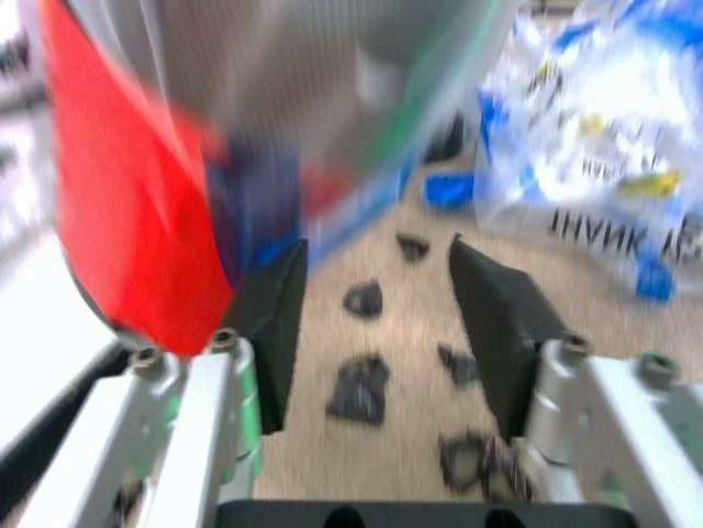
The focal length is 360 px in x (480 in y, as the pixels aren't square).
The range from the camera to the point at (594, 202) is 20.9 in.
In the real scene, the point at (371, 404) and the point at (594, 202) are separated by 15.8 in, point to point.
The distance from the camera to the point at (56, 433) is 16.1 in.
